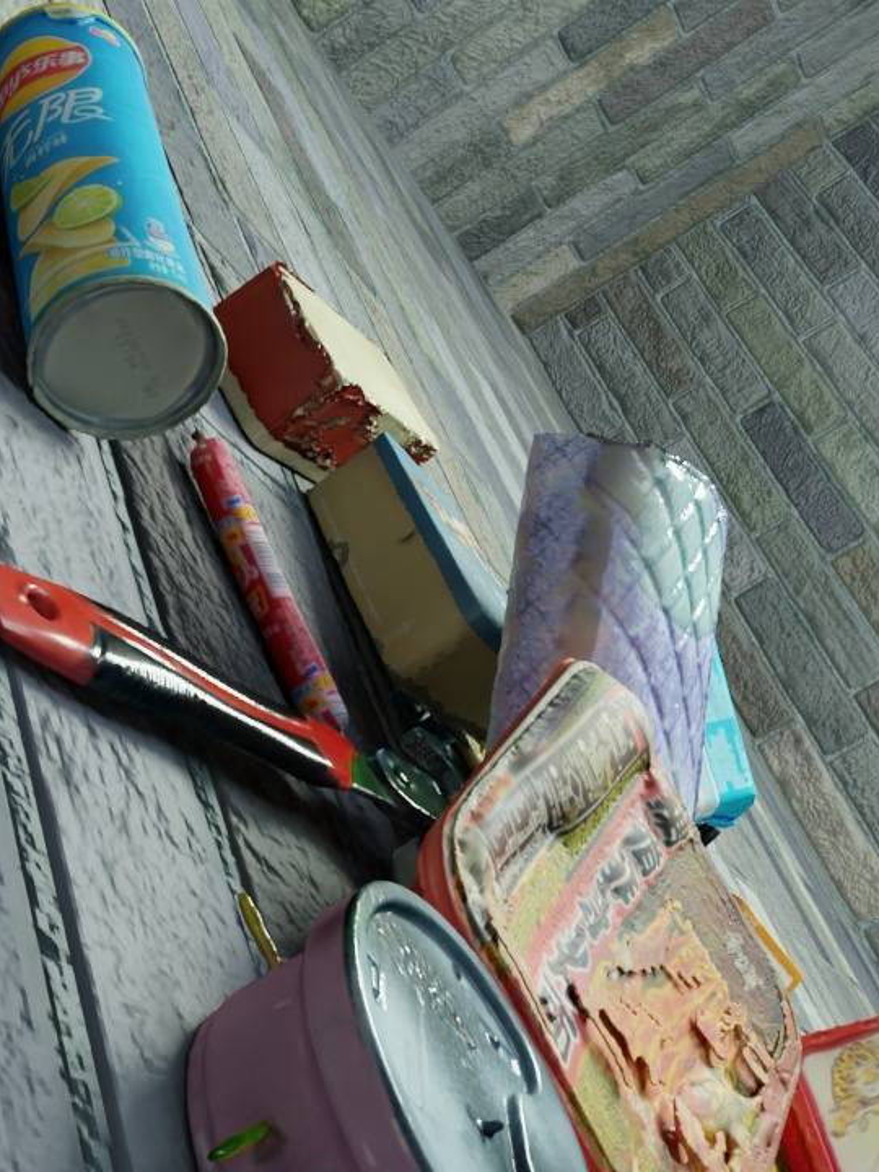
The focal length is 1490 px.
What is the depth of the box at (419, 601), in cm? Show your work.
Opposite edges: (324, 477), (486, 734)
Actual size ≈ 15.3 cm
Apparent size = √((486 − 324)² + (734 − 477)²) = 304 px
Distance = focal length × actual size ÷ apparent size = 1490 × 15.3 ÷ 304 = 75.0 cm
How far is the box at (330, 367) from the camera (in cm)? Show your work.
Opposite edges: (274, 263), (420, 463)
Actual size ≈ 13.7 cm
Apparent size = √((420 − 274)² + (463 − 263)²) = 248 px
Distance = focal length × actual size ÷ apparent size = 1490 × 13.7 ÷ 248 = 82.3 cm
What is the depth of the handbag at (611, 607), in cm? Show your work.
Opposite edges: (536, 436), (698, 813)
Actual size ≈ 18.2 cm
Apparent size = √((698 − 536)² + (813 − 436)²) = 410 px
Distance = focal length × actual size ÷ apparent size = 1490 × 18.2 ÷ 410 = 66.1 cm
